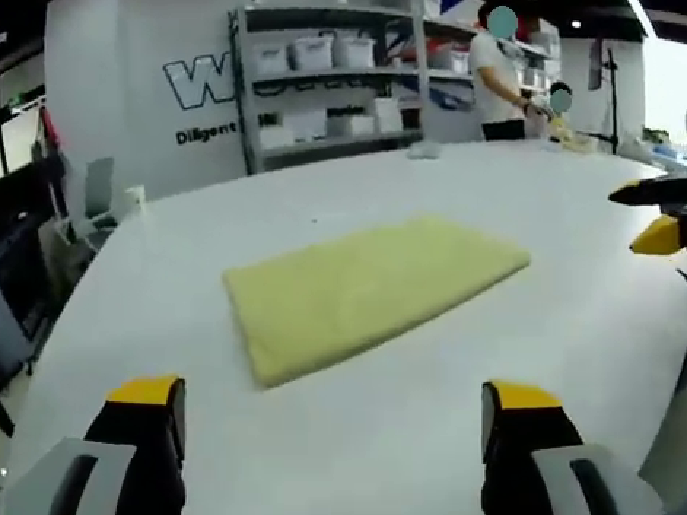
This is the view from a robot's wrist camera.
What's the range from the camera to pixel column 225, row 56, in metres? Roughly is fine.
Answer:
2.11 m.
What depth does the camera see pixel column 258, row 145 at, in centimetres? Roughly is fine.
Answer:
200 cm.
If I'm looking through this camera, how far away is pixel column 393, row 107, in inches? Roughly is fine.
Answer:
96 in.
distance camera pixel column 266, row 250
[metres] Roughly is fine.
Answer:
0.48 m.
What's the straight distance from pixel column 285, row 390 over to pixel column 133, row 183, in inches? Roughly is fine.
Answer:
98 in.
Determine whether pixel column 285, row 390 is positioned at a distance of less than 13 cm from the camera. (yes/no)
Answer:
No.
